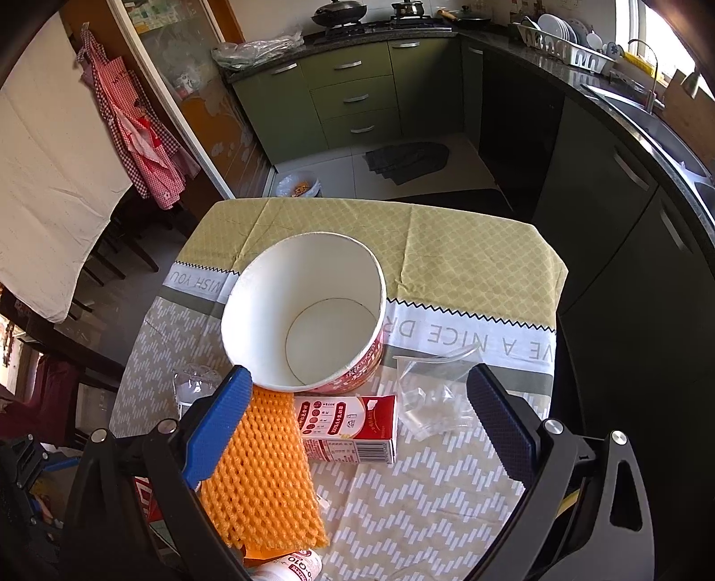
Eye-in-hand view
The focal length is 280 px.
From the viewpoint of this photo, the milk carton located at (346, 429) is 20.0 cm away.
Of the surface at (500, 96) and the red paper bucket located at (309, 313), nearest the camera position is the red paper bucket located at (309, 313).
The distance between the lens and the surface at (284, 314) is 28.8 cm.
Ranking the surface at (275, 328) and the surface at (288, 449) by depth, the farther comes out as the surface at (275, 328).
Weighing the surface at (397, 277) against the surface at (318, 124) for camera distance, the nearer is the surface at (397, 277).
